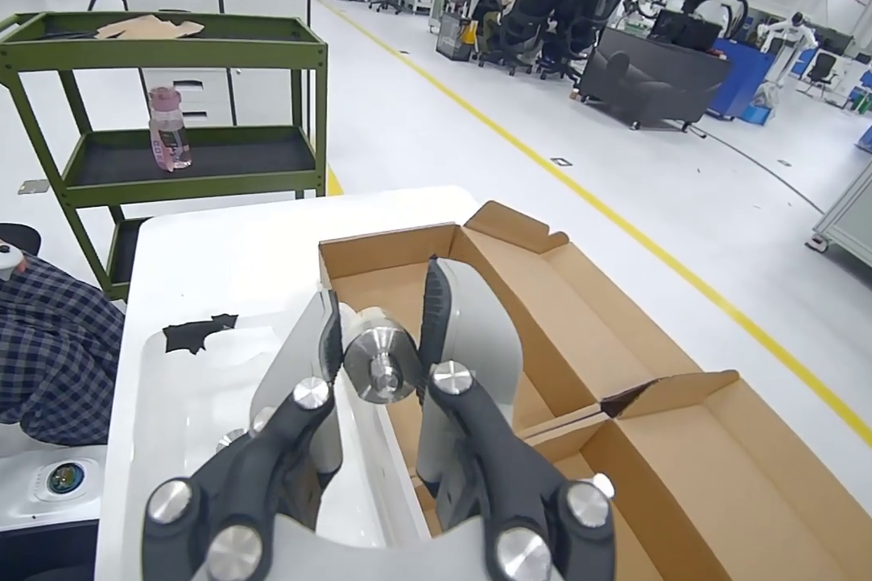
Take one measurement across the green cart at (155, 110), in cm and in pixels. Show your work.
Actual size ≈ 71.1 cm
Endpoints: (43, 169), (309, 30)
Size in the image = √((309 − 43)² + (169 − 30)²) = 300 px
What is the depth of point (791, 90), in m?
4.609
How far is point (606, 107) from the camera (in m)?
3.530
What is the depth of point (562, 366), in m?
0.410
